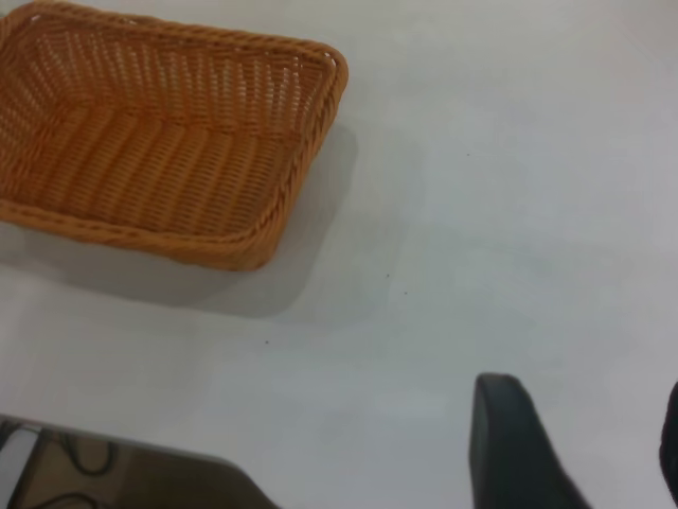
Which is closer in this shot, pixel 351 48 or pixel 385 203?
pixel 385 203

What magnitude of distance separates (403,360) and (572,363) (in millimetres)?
116

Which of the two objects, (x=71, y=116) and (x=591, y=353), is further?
(x=71, y=116)

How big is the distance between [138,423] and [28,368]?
0.098 meters

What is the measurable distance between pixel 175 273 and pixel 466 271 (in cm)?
22.6

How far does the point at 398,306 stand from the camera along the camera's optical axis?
1.568ft

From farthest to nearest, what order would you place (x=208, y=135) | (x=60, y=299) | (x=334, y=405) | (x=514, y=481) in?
(x=208, y=135), (x=60, y=299), (x=334, y=405), (x=514, y=481)

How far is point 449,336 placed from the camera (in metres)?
0.463

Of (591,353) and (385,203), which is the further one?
(385,203)

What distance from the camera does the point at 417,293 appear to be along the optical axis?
0.483m

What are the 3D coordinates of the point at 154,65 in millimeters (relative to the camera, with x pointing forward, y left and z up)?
(552, 152, 165)

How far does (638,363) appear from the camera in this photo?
44.4 centimetres

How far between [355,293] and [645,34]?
0.383 meters

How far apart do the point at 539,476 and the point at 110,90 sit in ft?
1.873

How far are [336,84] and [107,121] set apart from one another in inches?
8.88

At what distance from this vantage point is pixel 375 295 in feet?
1.589

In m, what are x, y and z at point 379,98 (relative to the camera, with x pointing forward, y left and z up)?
(0.590, -0.042, 0.147)

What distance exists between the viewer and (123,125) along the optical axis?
57.5cm

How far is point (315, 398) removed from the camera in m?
0.445

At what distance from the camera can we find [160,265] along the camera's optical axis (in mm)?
510

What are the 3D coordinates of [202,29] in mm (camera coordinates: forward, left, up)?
(528, 106, 187)

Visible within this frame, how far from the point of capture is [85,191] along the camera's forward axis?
536mm

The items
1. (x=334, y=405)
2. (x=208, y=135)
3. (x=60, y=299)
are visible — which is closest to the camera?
(x=334, y=405)
